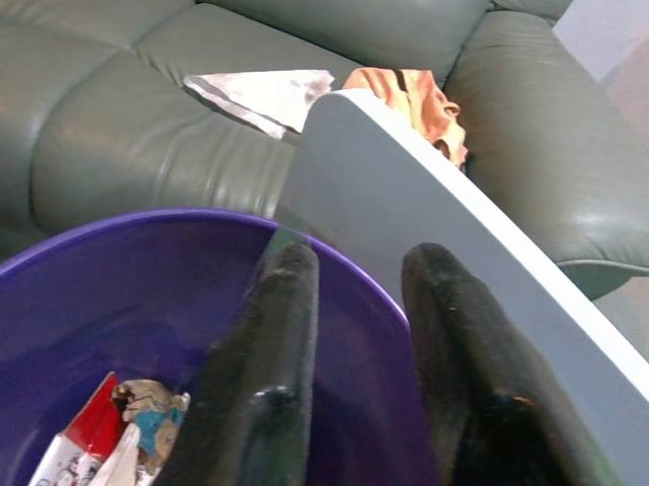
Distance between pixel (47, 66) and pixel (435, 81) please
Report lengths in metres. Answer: about 0.695 metres
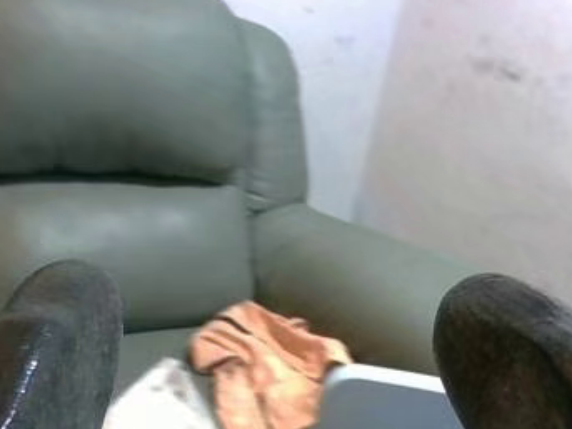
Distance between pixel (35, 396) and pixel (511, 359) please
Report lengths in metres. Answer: about 0.055 metres
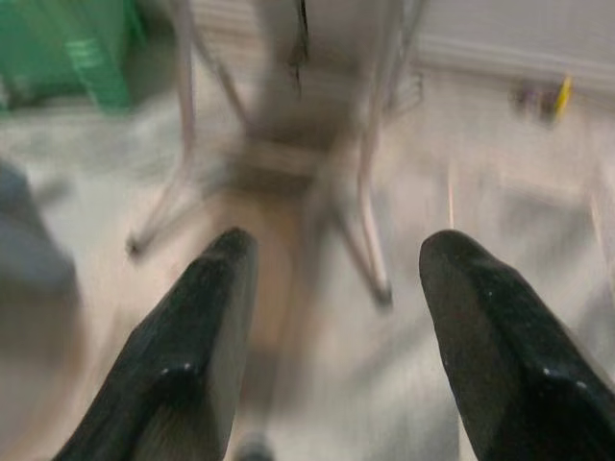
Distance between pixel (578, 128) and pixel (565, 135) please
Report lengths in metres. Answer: about 0.047 metres
